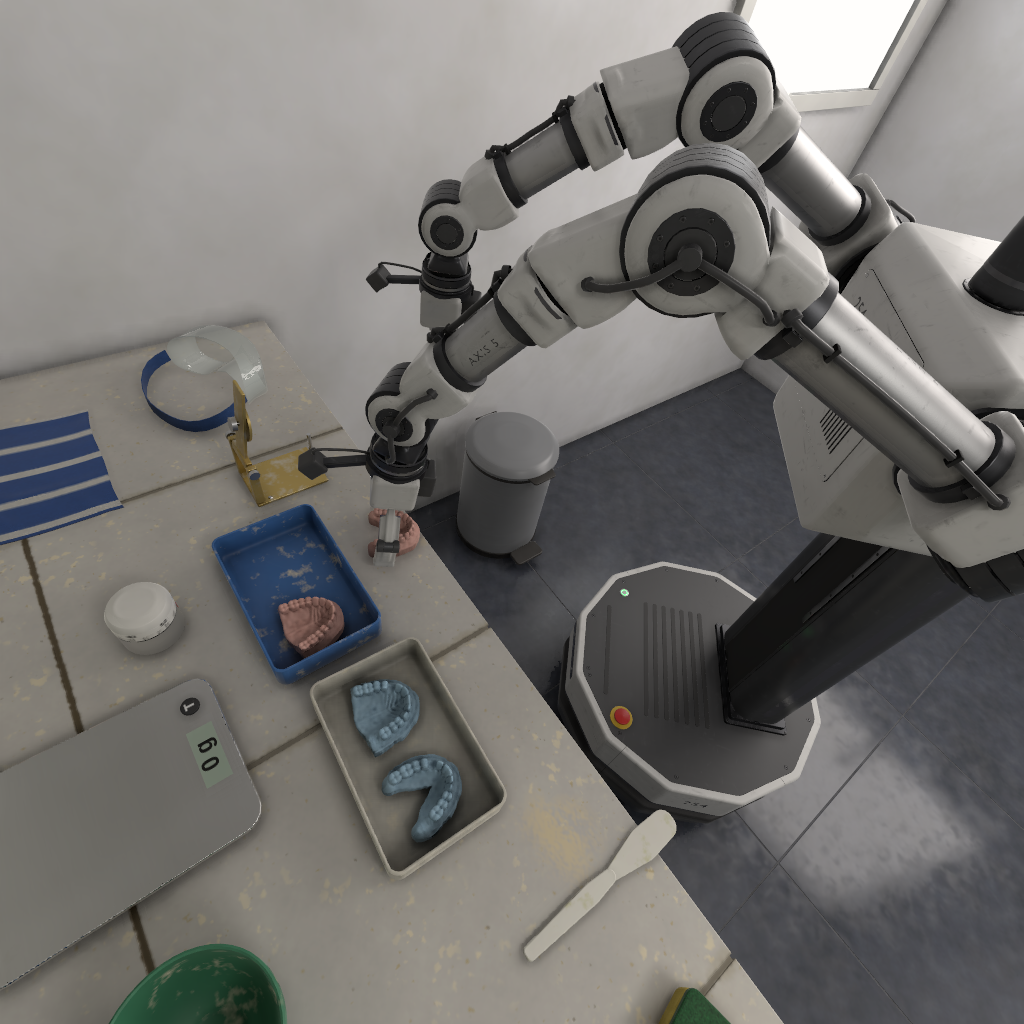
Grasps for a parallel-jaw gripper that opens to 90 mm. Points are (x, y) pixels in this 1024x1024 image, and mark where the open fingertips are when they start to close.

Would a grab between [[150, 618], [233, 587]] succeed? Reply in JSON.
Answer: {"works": false, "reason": "finger_hits_object"}

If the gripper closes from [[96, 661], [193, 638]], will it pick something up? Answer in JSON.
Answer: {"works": false, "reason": "slips"}

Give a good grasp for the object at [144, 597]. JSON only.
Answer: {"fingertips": [[105, 642], [184, 596]]}

